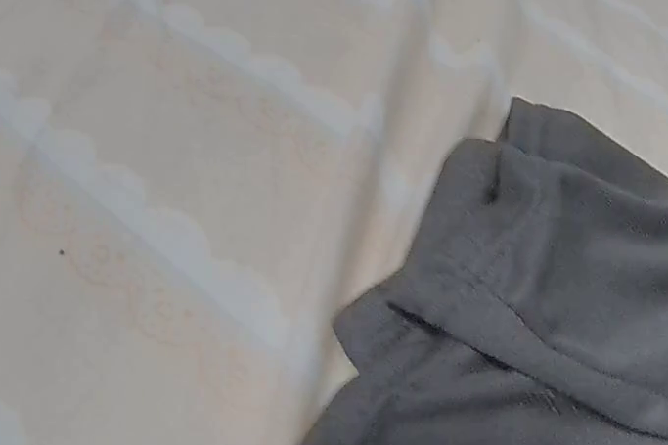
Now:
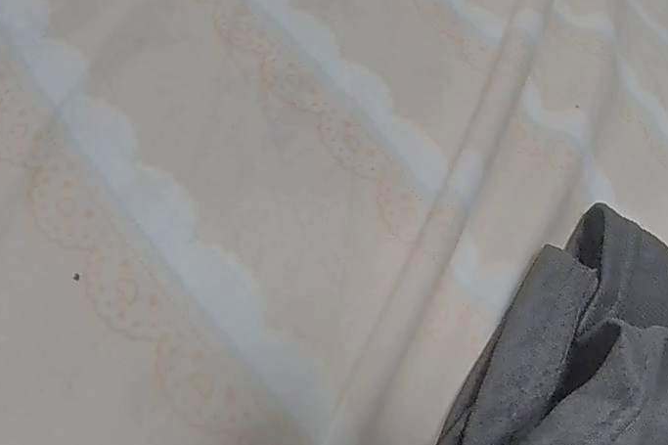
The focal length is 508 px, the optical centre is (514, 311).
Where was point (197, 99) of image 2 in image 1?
[139, 110]
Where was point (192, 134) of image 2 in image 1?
[139, 135]
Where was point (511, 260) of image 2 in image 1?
[430, 171]
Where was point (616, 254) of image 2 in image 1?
[518, 144]
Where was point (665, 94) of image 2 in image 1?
[571, 16]
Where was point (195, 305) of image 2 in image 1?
[155, 254]
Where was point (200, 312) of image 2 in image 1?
[160, 258]
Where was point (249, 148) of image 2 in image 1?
[185, 134]
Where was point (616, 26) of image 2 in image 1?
out of view
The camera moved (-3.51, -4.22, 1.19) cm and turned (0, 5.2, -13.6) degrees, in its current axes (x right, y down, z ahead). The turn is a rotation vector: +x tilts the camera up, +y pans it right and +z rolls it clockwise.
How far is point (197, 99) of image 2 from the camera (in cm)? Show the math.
Match in image 1: (139, 110)
Lens distortion: too large to triangulate
Depth: about 12.8 cm
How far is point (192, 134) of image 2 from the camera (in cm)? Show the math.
Match in image 1: (139, 135)
Lens distortion: too large to triangulate
Depth: about 12.4 cm
